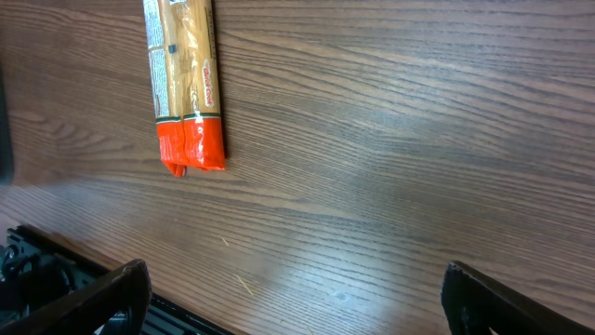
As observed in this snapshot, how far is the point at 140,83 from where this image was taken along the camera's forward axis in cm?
39.4

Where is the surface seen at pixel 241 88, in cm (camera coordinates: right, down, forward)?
(-6.1, -8.8, 34.3)

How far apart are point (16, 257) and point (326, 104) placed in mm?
579

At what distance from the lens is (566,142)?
24.6cm

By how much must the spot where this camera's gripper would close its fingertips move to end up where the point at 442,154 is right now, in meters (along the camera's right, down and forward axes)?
(0.138, -0.045, 0.184)

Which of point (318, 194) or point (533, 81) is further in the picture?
point (318, 194)

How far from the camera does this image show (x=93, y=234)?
1.523 ft

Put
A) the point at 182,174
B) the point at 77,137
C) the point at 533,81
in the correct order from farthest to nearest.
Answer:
the point at 77,137
the point at 182,174
the point at 533,81

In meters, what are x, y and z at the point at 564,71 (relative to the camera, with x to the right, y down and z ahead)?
(0.217, -0.076, 0.240)

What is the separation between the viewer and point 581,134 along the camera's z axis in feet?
0.793

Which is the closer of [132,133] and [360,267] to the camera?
[360,267]

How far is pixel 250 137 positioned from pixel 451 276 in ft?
0.928

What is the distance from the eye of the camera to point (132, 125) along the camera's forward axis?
40.7 centimetres

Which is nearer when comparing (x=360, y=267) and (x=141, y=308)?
(x=141, y=308)

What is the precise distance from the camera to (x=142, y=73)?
39.0 cm

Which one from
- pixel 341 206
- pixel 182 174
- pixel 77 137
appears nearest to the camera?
pixel 341 206

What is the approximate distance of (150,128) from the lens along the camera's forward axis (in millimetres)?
398

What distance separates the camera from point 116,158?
426 mm

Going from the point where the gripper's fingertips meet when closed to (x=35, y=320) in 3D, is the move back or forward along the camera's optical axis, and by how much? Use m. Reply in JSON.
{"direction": "back", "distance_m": 0.036}

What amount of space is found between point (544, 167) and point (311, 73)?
0.224 m

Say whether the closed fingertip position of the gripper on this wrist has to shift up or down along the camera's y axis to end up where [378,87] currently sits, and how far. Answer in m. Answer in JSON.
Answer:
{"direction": "up", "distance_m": 0.111}

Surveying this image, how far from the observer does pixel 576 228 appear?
0.250 meters

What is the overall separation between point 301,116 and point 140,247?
1.002ft

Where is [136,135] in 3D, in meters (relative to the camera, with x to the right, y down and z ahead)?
(-0.215, -0.042, 0.408)

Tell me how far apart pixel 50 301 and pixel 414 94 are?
1.807ft

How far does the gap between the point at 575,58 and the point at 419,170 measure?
0.479ft

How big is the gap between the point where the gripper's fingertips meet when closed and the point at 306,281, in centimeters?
26.9
